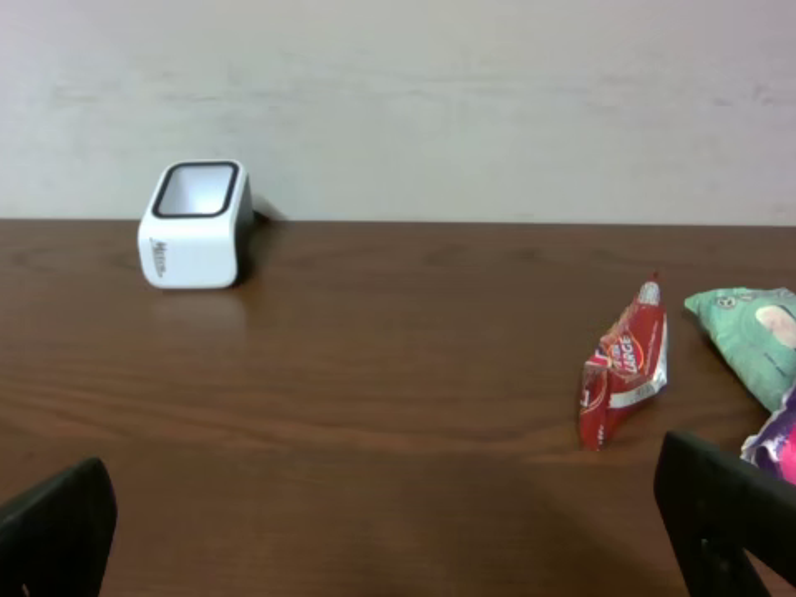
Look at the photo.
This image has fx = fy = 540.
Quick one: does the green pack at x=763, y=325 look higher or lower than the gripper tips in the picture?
In the picture, the green pack at x=763, y=325 appears higher than the gripper tips.
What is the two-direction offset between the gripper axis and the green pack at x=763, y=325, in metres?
To line the gripper up with the green pack at x=763, y=325 in its own frame, it should move 0.262 m right and 0.095 m down.
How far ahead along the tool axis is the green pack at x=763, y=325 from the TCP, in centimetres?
Approximately 24.7 cm.
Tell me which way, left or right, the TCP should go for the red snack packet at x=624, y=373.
I'd say right.
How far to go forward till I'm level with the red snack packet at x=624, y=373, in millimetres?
About 211 mm along the axis.
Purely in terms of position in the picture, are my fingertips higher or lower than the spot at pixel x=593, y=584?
The fingertips are higher in the picture.
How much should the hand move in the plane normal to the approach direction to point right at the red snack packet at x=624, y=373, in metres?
It's 0.156 m right and 0.110 m down in the gripper's frame.
